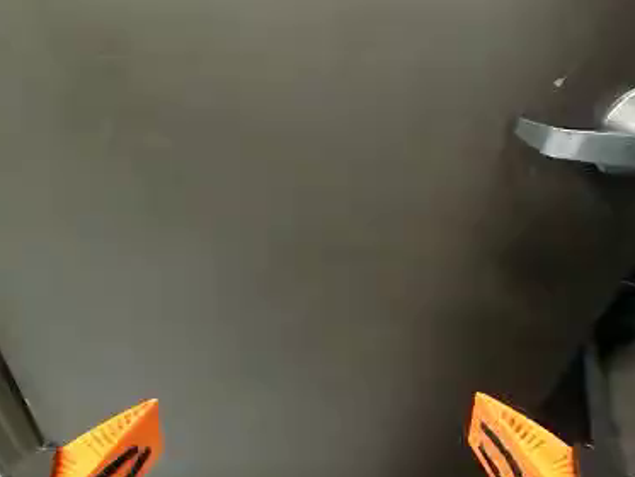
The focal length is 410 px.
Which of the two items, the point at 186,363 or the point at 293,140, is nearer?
the point at 293,140

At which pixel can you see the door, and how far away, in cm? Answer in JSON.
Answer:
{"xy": [227, 212], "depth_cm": 46.5}

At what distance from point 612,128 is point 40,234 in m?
0.616

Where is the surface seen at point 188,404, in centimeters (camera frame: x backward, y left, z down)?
(-62.5, 21.3, 27.0)

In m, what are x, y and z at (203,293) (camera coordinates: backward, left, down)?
(-0.519, 0.148, 0.072)

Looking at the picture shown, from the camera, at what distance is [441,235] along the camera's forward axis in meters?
0.452

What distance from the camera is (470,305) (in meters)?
0.489

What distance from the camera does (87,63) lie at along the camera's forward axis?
406 mm

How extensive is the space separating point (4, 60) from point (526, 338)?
0.638 m

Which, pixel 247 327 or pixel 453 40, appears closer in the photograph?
pixel 453 40

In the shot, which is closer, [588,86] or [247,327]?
[588,86]

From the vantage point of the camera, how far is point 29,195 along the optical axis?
18.79 inches

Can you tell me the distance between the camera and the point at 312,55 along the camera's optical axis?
39.0cm

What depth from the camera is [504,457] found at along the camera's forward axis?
5.61 inches

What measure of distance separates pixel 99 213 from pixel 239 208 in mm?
167

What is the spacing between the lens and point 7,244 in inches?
20.32

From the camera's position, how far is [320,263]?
1.579 ft

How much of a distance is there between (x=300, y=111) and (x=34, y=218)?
34.5 centimetres
